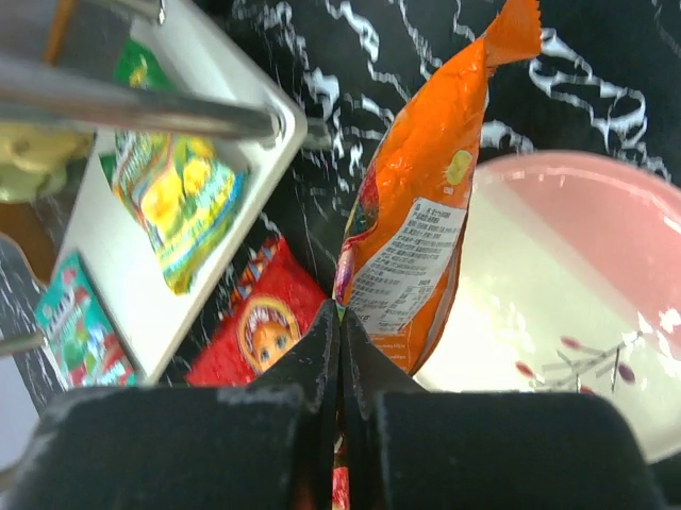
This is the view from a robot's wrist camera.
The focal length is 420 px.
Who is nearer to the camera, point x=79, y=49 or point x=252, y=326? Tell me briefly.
Pretty sure it's point x=252, y=326.
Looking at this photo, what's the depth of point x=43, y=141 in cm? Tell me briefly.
44.2 centimetres.
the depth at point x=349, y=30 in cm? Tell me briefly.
About 32.0 centimetres.
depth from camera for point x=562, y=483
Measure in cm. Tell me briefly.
3.0 centimetres or so.
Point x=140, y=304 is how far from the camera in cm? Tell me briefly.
About 41.9 centimetres.
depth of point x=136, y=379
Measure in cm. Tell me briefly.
43.9 centimetres or so.
